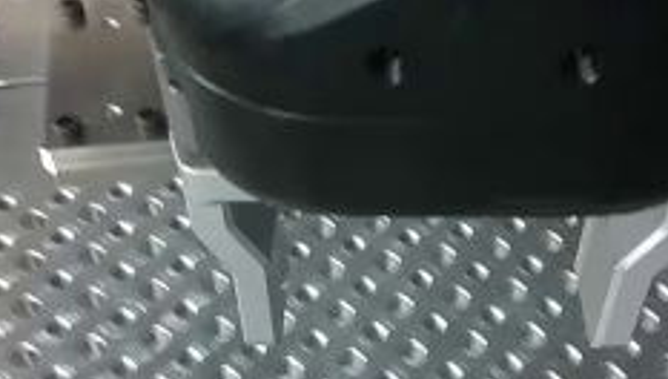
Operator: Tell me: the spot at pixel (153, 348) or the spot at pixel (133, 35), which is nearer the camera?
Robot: The closer one is the spot at pixel (153, 348).
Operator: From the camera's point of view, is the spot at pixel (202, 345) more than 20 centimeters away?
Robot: yes
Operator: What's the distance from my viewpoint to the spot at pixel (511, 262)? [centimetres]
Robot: Maybe 30.4 centimeters.
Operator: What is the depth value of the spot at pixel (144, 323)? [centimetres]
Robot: I'd say 28.4 centimeters.
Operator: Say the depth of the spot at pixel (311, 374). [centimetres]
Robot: 26.9 centimeters, roughly.
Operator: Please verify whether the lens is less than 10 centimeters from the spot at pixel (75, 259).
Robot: no
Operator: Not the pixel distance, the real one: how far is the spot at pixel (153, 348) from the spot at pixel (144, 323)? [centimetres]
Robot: My estimate is 1.1 centimeters.
